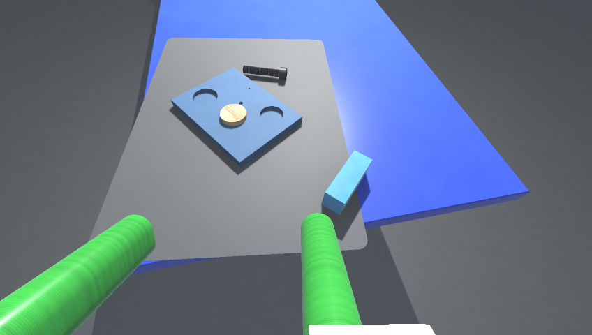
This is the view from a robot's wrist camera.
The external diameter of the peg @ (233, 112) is 0.04 metres.
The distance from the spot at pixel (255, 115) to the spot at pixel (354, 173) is 0.20 metres.
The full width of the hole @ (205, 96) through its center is 0.04 metres.
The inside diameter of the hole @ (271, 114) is 0.04 metres.
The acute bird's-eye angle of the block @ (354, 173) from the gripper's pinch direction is 56 degrees.
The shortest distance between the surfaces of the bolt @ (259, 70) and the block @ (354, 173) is 0.23 metres.
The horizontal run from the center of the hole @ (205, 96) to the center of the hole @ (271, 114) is 0.13 metres.
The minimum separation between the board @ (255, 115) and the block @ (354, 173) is 0.12 metres.
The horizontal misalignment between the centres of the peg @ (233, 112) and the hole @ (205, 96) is 0.08 metres.
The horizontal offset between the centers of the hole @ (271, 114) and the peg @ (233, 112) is 0.07 metres.
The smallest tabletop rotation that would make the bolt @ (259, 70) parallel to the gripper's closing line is 7 degrees.
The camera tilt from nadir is 34 degrees.
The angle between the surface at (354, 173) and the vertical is 90 degrees.
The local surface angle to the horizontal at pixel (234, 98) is 0 degrees.
